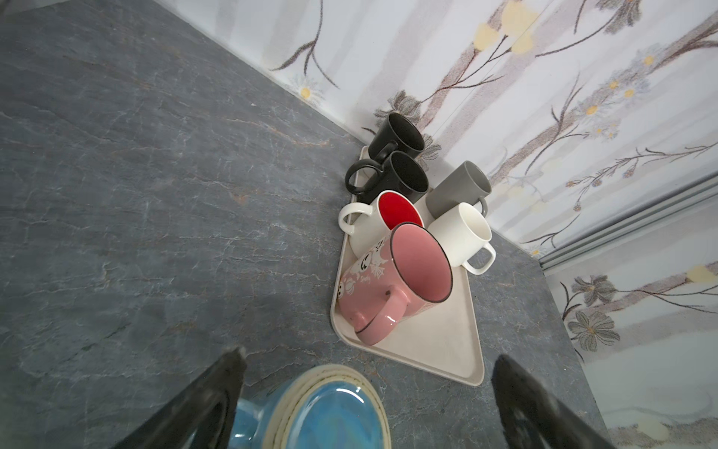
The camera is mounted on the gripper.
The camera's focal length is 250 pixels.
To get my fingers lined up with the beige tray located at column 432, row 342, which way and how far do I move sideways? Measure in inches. right by 3.9in
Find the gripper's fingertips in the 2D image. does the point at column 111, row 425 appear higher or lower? lower
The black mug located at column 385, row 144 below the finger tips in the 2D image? no
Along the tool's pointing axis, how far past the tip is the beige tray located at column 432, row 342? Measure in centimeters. 19.4cm
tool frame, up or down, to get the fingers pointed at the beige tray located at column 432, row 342 down
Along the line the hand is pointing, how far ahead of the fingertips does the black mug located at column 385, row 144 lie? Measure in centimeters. 38.0cm
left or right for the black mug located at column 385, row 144 right
